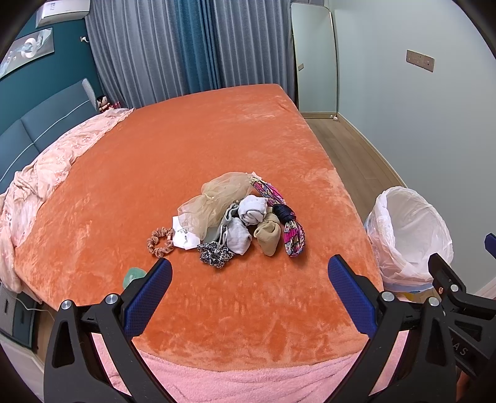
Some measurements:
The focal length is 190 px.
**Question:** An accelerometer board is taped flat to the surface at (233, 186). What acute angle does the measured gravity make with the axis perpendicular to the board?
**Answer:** 52 deg

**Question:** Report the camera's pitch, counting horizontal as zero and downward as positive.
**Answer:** 45 deg

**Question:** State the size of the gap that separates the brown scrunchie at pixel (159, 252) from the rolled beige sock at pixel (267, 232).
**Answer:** 17.4 cm

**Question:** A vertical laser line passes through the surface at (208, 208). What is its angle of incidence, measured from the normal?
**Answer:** 50 deg

